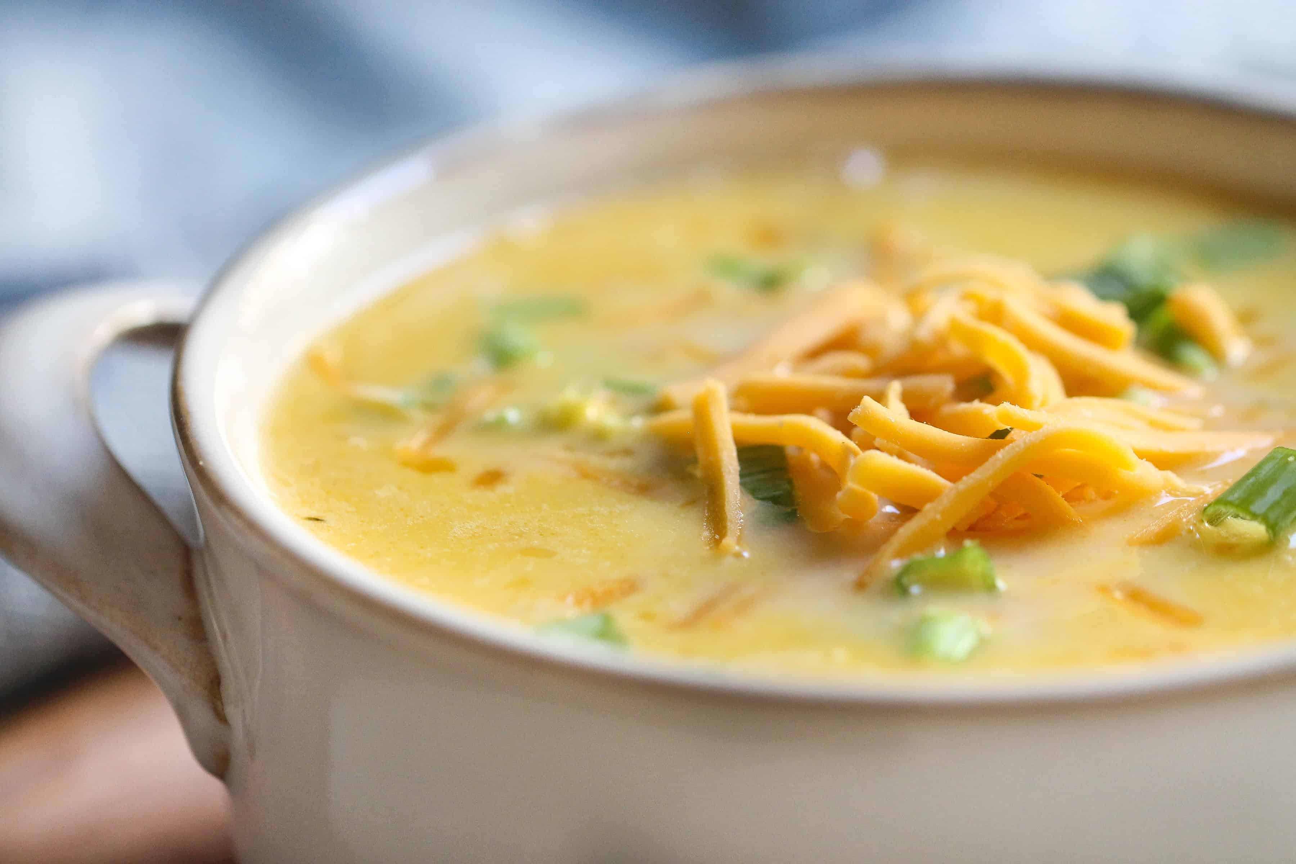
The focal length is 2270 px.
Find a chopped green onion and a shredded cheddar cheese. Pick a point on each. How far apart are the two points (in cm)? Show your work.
Chopped green onion: at (1137, 275), depth ≈ 22.4 cm
Shredded cheddar cheese: at (948, 433), depth ≈ 17.7 cm
Gap across the image ≈ 2.9 cm
Depth gap = 22.4 - 17.7 = 4.7 cm
Distance = sqrt(gap across the image^2 + depth gap^2) = sqrt(2.9^2 + 4.7^2) = 5.5 cm
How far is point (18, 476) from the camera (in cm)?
17.9
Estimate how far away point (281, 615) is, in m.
0.162
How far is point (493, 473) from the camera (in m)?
0.194
